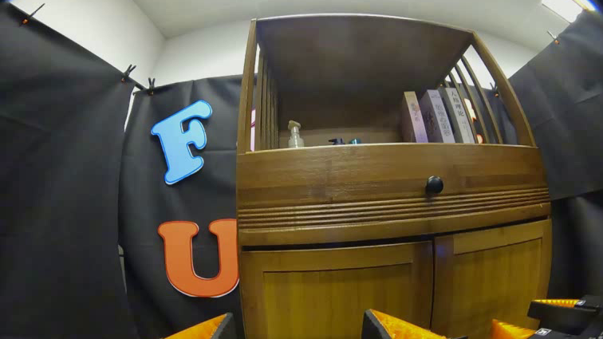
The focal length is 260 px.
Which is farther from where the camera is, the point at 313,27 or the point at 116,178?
the point at 116,178

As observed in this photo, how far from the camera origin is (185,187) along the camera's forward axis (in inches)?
29.92

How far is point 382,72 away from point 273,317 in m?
0.73

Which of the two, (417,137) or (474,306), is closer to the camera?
(474,306)

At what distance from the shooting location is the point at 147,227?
694 mm

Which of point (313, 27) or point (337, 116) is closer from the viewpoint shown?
point (313, 27)

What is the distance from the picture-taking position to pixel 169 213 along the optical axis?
724 mm

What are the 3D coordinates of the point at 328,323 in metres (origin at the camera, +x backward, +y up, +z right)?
(-0.268, -0.221, 0.034)

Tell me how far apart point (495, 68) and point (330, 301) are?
2.063 feet

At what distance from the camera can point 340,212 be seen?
0.30 meters

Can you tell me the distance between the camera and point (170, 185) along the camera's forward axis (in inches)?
29.94

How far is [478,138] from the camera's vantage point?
0.54m

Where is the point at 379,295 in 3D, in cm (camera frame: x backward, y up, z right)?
(-27.2, -17.6, 9.9)

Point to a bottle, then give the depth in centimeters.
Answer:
(295, 134), 71.9 centimeters

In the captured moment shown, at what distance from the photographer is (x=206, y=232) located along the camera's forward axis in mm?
703

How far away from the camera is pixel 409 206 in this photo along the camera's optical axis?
0.972ft

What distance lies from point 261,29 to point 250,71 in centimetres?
18.9

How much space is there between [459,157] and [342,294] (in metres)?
0.26
